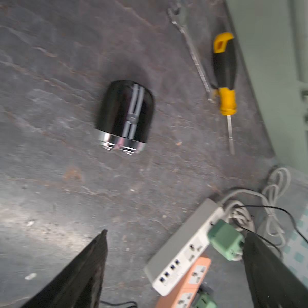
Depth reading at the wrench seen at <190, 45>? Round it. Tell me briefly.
Around 0.23 m.
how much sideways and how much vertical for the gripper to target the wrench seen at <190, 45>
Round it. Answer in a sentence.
Move 0.02 m to the right and 0.10 m up to align with the wrench seen at <190, 45>.
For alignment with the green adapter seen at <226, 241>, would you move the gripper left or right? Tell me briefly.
For the green adapter seen at <226, 241>, it's right.
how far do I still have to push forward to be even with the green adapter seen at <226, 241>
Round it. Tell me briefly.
0.12 m along the approach axis.
